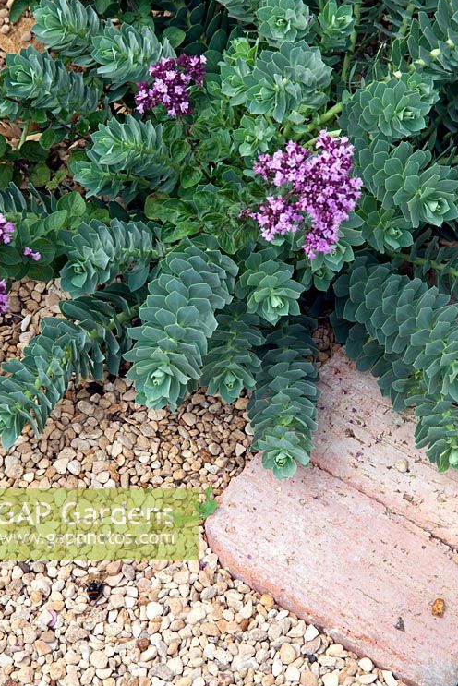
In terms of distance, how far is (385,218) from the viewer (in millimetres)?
2503

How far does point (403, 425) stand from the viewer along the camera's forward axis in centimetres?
272

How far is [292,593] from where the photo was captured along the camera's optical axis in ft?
8.14

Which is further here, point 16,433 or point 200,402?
point 200,402

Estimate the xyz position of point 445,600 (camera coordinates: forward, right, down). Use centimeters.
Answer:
(243, 57, 68)

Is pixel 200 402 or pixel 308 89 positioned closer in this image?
pixel 308 89

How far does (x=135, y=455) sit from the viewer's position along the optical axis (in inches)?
109

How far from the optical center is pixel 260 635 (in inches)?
96.7

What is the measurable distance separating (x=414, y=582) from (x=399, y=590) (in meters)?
0.05

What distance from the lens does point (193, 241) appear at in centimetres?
249

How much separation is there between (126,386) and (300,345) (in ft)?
1.89

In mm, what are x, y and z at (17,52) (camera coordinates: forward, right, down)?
(3456, -798, -1096)

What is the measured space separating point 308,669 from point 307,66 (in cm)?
154

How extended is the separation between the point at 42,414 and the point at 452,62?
1.40 metres

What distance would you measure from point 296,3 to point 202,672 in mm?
1748

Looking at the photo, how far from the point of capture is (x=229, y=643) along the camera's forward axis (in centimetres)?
245

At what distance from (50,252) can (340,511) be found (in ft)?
3.53

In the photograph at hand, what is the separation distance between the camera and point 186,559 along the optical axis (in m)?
2.60

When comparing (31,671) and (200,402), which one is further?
(200,402)

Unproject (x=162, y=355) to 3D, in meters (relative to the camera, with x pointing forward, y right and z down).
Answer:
(2.23, -0.16, 0.03)

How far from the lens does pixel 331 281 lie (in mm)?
2823
